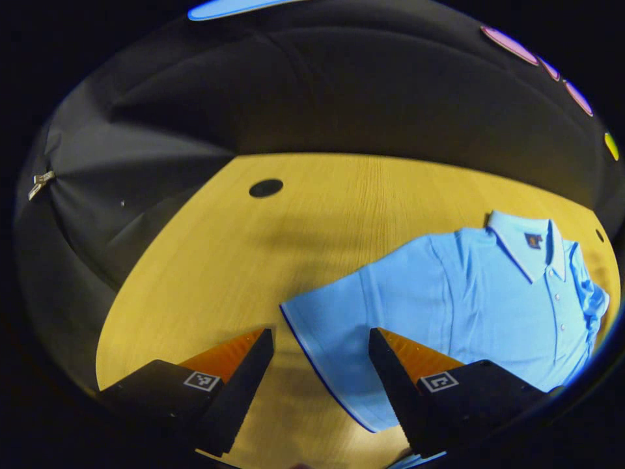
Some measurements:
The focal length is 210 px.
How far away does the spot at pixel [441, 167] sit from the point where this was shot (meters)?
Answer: 0.312 meters
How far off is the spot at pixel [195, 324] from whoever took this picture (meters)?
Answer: 0.157 meters
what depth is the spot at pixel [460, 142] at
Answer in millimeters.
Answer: 249 millimeters
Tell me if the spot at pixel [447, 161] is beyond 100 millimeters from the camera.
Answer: Yes
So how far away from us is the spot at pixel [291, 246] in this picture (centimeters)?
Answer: 20.9 centimeters
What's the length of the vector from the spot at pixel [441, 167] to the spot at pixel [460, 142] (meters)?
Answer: 0.072 meters
